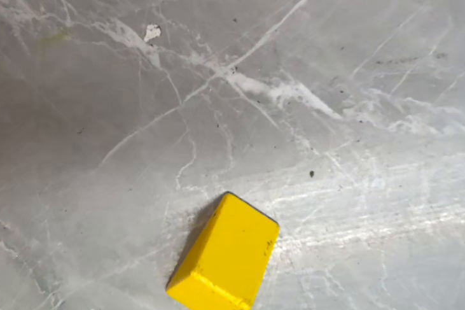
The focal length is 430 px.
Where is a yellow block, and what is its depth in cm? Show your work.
Pixel: (217, 278)
Edges: (195, 241), (261, 283)
Span in pixels = √((261 - 195)² + (283 - 241)²) = 78 px
Physical span ≈ 3.1 cm
Depth = focal length · physical span / span in pixels = 430 · 3.1 / 78 = 17.1 cm
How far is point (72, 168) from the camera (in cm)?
19.6
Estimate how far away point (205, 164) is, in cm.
18.9
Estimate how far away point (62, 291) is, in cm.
20.9
